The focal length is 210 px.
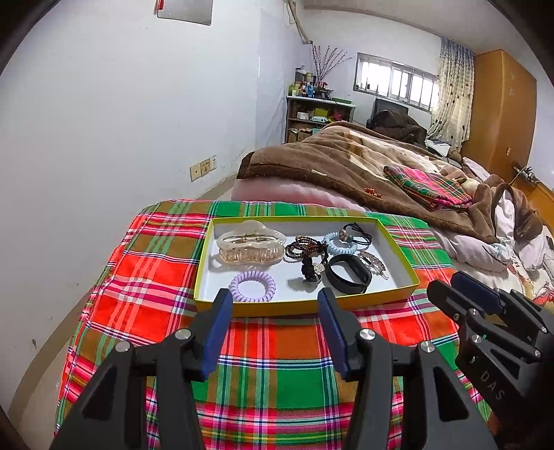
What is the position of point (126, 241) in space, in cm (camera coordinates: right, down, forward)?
(-25.7, 0.4, 30.7)

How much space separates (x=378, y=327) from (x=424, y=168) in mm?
1081

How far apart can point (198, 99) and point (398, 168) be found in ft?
3.485

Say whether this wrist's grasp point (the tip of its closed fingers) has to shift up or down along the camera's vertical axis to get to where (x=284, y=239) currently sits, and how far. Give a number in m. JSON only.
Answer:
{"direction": "up", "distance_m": 0.034}

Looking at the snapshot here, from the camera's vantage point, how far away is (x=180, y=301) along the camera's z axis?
23.1cm

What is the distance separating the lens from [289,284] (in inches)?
10.41

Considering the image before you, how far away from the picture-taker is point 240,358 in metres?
0.187

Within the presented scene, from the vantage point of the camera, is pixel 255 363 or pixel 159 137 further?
pixel 159 137

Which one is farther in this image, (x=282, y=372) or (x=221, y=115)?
(x=221, y=115)

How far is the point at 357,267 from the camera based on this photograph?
273mm

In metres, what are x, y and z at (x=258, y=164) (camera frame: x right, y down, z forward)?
(-0.043, -0.198, 0.549)

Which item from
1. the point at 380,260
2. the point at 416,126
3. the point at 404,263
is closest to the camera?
the point at 404,263

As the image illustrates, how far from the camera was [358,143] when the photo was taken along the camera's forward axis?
97.9 cm

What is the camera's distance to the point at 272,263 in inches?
11.42

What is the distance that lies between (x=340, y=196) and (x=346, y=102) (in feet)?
7.119

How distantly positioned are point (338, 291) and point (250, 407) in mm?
172

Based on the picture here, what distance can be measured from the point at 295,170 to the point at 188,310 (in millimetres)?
420

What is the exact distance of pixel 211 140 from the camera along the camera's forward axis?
46.36 inches

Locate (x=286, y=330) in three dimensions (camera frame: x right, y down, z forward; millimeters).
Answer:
(13, 99, 217)

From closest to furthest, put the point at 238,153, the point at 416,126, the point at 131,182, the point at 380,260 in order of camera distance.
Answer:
the point at 380,260 → the point at 131,182 → the point at 238,153 → the point at 416,126

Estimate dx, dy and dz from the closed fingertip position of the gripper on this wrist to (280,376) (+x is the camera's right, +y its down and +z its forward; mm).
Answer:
(6, 98, 44)

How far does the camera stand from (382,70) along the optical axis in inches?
67.32

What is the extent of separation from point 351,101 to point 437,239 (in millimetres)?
2276

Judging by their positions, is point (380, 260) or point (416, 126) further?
point (416, 126)

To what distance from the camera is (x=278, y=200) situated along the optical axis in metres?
0.534

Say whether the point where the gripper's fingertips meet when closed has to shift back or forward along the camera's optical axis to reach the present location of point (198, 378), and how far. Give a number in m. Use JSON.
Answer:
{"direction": "back", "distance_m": 0.068}

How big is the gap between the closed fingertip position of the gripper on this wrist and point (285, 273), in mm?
148
